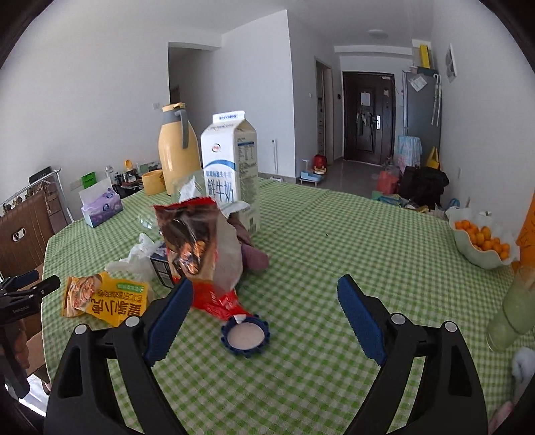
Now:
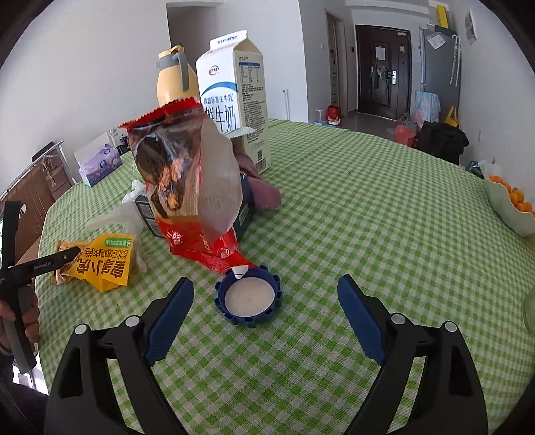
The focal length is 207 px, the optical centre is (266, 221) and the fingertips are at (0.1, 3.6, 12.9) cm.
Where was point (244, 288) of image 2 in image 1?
[242, 330]
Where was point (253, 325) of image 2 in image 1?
[249, 356]
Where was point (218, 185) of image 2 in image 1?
[226, 258]
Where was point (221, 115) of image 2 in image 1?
[220, 188]
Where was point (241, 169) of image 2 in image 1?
[239, 239]
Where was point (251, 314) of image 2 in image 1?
[248, 348]
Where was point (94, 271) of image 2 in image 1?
[108, 310]
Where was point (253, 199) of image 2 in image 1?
[247, 263]
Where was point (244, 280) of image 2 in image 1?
[242, 325]
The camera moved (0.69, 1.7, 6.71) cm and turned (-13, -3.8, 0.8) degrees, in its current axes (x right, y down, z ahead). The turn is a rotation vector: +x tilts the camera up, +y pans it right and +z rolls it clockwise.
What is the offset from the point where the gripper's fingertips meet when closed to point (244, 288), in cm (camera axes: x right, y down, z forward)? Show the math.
In image 1: (242, 330)
Lens distortion: too large to triangulate
Depth by eye ≈ 16.7 cm
Right of the camera ≈ -1.9 cm
Down from the camera ≈ 5.6 cm
From the fingertips = (right, down, depth) - fingertips = (-1.9, 5.6, 16.7) - (0.1, 3.6, 12.9) = (-2.0, 2.0, 3.8) cm
Between the fingers? no
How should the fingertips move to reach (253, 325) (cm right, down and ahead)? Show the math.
In image 1: (249, 356)
Lens distortion: too large to triangulate
Depth by eye ≈ 14.5 cm
Right of the camera ≈ -1.0 cm
Down from the camera ≈ 8.0 cm
From the fingertips = (right, down, depth) - fingertips = (-1.0, 8.0, 14.5) - (0.1, 3.6, 12.9) = (-1.1, 4.4, 1.6) cm
Between the fingers? no
